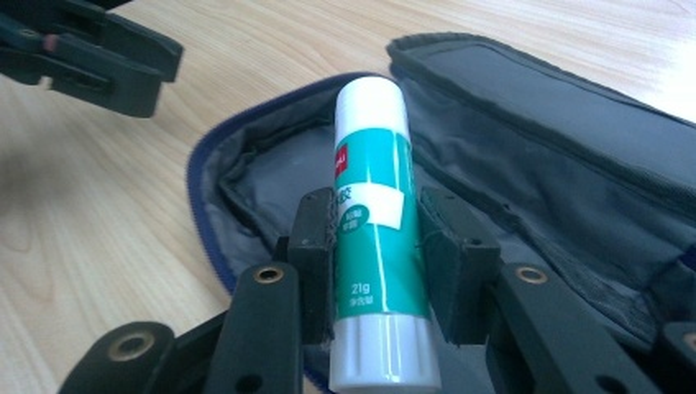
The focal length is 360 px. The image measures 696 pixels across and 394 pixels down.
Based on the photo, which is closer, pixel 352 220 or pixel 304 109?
pixel 352 220

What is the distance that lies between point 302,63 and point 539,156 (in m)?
0.191

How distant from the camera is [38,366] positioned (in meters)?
0.151

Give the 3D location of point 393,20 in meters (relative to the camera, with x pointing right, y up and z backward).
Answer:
(0.040, 0.155, -0.313)

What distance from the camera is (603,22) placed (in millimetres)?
286

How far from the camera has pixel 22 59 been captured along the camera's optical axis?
13.7 centimetres

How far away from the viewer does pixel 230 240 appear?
0.495ft

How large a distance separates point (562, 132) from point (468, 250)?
11.7 cm

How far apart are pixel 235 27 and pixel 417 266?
32.6 cm

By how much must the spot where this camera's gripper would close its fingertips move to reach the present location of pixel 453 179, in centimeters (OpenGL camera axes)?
(4.6, 1.5, -7.2)

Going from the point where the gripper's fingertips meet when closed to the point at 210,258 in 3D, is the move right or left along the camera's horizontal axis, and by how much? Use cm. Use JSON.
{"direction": "left", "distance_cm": 6.0}

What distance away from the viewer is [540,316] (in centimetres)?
5.6

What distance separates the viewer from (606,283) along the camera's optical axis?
14.6cm

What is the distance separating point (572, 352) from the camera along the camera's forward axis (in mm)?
49

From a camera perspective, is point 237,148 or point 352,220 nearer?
point 352,220

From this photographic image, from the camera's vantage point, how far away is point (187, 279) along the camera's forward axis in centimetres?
17.1

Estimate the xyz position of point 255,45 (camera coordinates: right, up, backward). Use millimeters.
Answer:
(-79, 130, -304)

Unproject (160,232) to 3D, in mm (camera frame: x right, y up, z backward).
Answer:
(-100, -19, -190)

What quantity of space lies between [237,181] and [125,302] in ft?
0.253

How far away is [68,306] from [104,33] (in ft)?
0.469

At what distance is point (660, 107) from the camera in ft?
0.724

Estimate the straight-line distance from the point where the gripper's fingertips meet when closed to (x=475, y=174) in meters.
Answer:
0.094

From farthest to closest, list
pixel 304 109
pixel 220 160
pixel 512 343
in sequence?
1. pixel 304 109
2. pixel 220 160
3. pixel 512 343

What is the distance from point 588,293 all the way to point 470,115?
0.319 ft

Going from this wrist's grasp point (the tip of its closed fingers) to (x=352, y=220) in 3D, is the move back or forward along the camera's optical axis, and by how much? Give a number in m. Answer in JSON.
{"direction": "back", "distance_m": 0.030}

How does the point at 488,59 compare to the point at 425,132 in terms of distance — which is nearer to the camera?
the point at 425,132

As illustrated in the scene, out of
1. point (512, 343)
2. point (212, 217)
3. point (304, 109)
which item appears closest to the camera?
point (512, 343)
